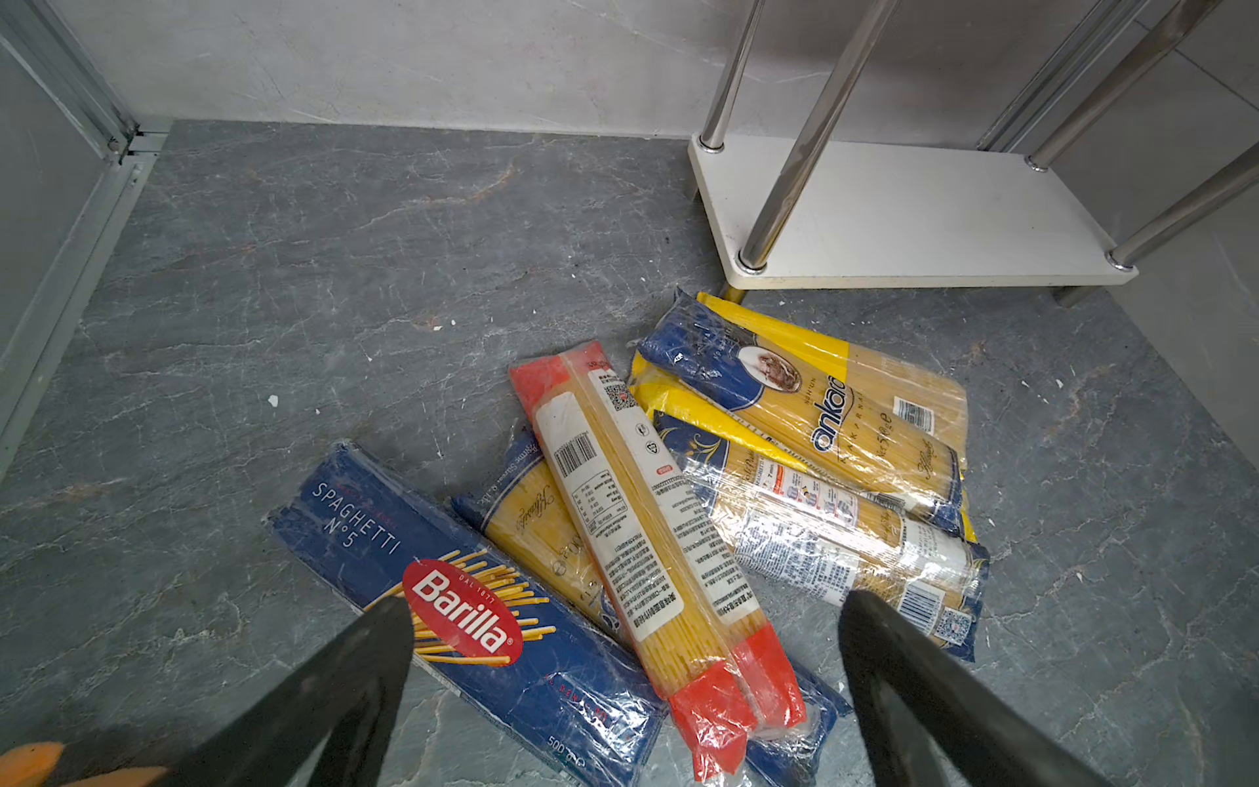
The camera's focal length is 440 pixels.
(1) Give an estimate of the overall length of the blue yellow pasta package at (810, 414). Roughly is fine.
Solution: Approx. 27 centimetres.
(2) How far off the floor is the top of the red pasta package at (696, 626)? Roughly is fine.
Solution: Approx. 8 centimetres.
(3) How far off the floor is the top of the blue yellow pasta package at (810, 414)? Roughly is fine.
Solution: Approx. 6 centimetres.
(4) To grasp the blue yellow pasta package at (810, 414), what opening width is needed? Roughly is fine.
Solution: Approx. 7 centimetres.
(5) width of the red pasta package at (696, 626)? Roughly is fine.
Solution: Approx. 8 centimetres.
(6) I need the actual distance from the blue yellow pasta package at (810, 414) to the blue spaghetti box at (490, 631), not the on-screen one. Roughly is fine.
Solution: Approx. 27 centimetres.
